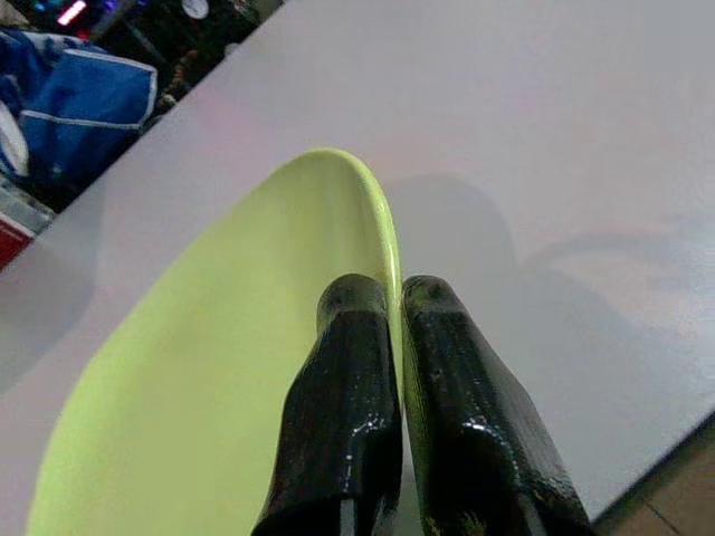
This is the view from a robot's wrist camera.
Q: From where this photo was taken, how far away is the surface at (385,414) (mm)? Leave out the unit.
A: 63
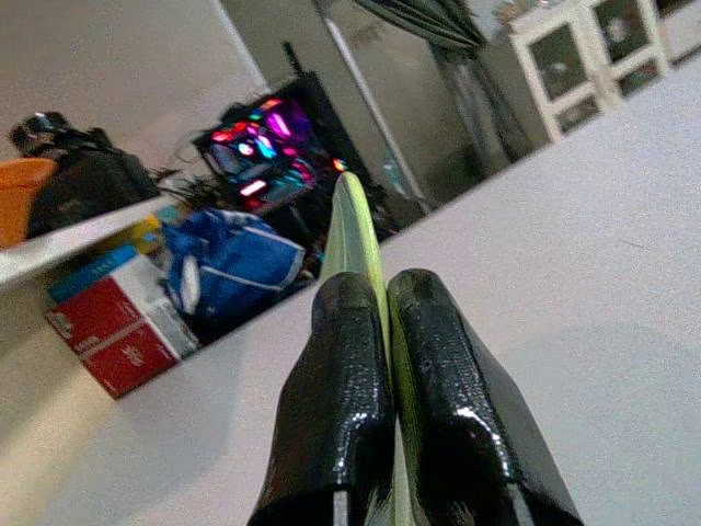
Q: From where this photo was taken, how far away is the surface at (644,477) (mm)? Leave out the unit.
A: 196
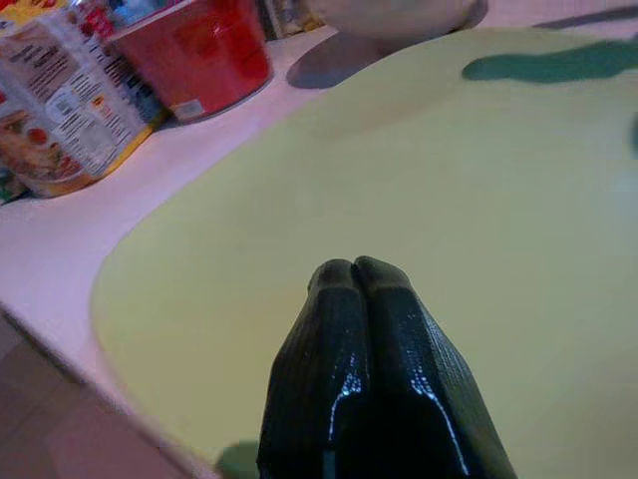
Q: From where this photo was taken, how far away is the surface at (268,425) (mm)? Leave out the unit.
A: 63
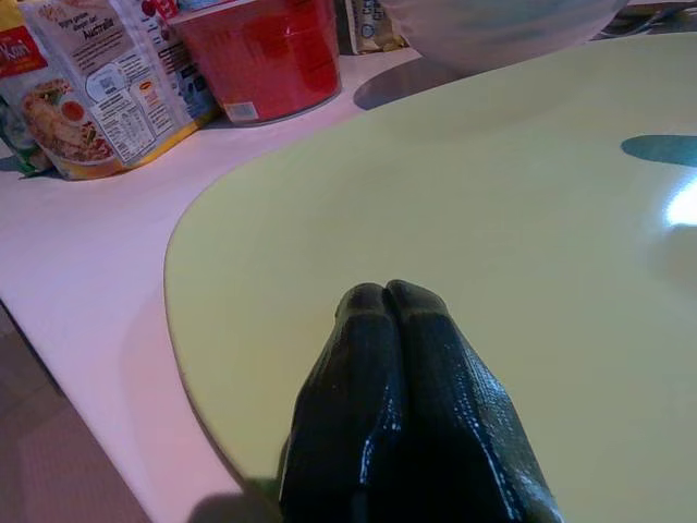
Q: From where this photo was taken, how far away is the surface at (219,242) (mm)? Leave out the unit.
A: 156
